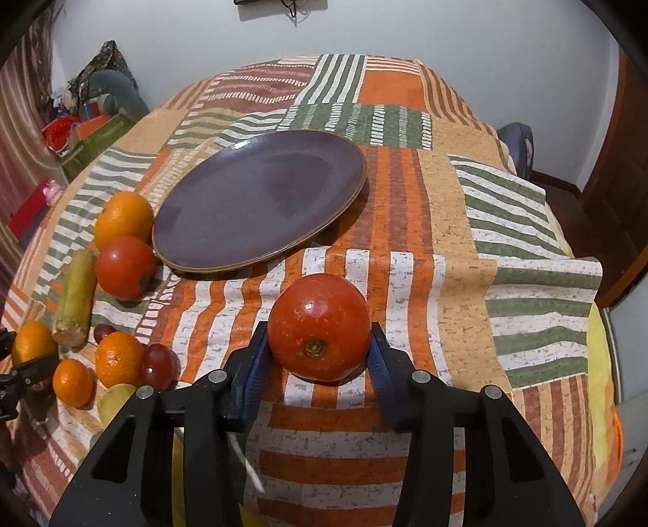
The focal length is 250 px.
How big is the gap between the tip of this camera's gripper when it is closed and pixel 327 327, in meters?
0.040

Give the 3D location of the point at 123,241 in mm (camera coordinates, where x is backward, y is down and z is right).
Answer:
(-143, -20, -141)

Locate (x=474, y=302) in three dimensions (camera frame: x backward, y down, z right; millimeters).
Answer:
(-127, 20, 93)

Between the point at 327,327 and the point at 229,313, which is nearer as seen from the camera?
the point at 327,327

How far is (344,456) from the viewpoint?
0.079 metres

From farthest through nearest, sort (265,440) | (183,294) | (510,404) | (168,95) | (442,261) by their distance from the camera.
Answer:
1. (168,95)
2. (183,294)
3. (442,261)
4. (265,440)
5. (510,404)

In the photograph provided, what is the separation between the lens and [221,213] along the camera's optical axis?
0.198m

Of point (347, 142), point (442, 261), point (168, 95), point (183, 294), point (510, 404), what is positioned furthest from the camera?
point (168, 95)

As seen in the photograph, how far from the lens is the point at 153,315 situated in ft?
0.455

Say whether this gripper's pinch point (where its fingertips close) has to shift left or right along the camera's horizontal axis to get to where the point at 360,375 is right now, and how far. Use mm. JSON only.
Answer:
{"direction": "right", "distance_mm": 19}

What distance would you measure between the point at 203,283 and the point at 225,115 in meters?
0.342

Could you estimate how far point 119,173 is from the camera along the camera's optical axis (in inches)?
11.24

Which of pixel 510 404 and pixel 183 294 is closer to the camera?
pixel 510 404

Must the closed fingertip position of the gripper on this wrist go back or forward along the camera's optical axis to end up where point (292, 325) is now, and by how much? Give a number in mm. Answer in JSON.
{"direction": "back", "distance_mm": 36}

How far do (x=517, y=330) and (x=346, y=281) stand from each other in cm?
11.3

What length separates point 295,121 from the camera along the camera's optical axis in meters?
0.324

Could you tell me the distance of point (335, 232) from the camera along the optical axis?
164 mm

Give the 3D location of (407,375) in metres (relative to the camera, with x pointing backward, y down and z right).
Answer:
(-0.078, 0.037, 0.031)

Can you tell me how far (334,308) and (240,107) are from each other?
416 millimetres

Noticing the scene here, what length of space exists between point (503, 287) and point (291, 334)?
0.130 metres

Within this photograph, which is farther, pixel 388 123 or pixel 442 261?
pixel 388 123

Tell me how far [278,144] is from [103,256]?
0.199m

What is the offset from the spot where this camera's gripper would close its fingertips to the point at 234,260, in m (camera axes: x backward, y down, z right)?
(-0.017, -0.041, -0.051)

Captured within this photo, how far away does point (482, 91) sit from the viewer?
0.821 metres

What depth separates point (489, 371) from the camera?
0.325ft

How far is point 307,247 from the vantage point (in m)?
0.146

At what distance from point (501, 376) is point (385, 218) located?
0.417 feet
